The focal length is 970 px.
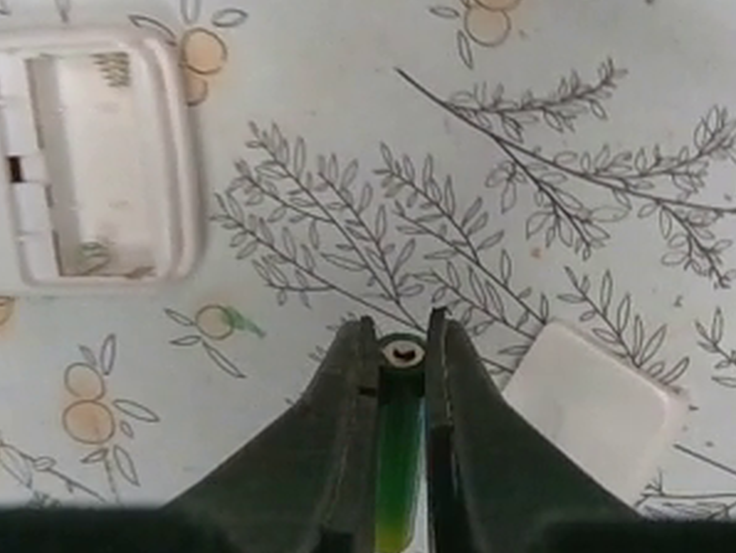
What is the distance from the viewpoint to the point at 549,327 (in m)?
0.199

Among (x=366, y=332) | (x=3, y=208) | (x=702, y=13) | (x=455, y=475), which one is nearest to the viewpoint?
(x=455, y=475)

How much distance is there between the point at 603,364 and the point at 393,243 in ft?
0.164

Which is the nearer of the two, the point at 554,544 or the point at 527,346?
the point at 554,544

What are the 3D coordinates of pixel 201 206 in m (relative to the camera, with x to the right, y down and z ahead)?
(-0.035, -0.015, 0.208)

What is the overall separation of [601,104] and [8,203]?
0.391 feet

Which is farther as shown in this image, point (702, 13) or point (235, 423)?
point (235, 423)

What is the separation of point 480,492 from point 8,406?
0.584 ft

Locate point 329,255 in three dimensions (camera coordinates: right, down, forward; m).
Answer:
(-0.008, -0.005, 0.205)

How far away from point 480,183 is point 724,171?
47 mm

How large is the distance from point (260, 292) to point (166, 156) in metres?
0.035

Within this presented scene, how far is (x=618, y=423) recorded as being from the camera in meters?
0.202

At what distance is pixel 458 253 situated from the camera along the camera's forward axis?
0.652 ft

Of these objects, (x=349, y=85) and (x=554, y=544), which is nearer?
(x=554, y=544)

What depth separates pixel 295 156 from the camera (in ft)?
0.656

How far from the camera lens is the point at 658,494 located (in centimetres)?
20.5

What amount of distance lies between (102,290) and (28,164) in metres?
0.029

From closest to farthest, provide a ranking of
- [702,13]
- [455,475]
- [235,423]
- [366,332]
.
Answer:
[455,475] → [366,332] → [702,13] → [235,423]

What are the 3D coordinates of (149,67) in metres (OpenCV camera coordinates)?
(-0.043, -0.041, 0.192)

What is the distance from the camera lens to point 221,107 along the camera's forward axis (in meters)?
0.200

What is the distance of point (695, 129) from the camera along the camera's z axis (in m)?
0.181

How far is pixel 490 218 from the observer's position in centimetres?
19.5

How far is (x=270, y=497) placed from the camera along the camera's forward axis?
0.273 ft
